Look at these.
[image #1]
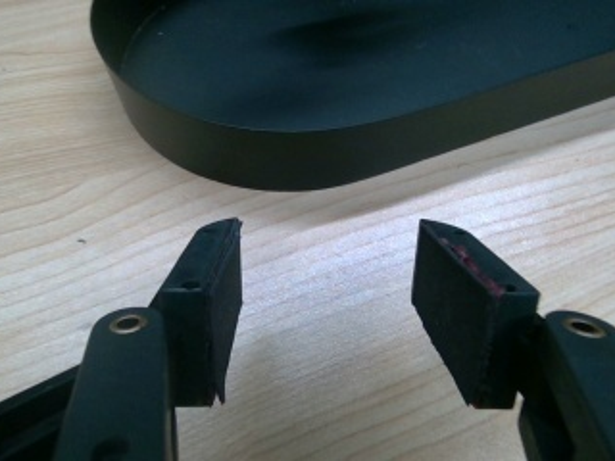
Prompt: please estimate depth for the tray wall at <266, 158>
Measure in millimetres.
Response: 135

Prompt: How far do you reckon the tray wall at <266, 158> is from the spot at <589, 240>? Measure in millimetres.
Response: 111

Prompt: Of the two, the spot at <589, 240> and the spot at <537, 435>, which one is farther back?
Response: spot at <589, 240>

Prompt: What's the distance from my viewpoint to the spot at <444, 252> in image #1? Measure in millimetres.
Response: 87

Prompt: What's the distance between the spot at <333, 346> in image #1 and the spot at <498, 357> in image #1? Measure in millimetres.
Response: 55

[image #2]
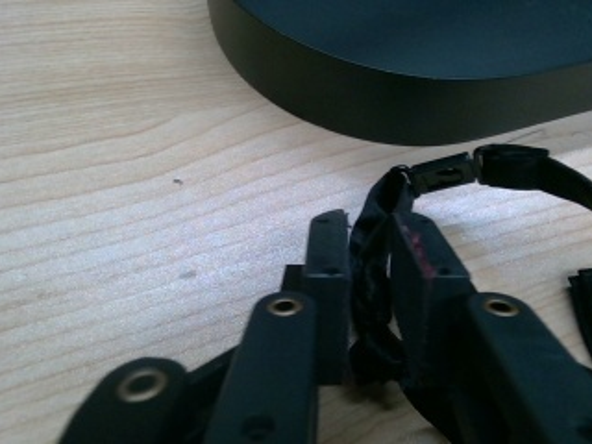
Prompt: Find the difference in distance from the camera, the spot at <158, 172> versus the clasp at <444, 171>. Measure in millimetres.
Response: 33

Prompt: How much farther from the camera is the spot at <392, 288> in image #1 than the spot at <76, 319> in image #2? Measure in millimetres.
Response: 24

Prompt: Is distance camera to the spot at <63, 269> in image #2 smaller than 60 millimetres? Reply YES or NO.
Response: NO

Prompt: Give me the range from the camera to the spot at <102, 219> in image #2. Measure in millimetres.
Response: 120

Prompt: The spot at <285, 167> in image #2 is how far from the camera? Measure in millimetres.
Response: 129

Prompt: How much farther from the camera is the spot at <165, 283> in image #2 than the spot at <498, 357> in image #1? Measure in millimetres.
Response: 38

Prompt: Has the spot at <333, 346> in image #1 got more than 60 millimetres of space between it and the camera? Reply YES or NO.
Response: YES

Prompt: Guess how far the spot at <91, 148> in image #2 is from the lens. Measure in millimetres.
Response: 131

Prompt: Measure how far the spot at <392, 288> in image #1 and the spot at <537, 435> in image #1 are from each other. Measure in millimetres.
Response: 69

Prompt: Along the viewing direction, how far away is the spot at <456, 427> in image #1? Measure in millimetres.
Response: 110

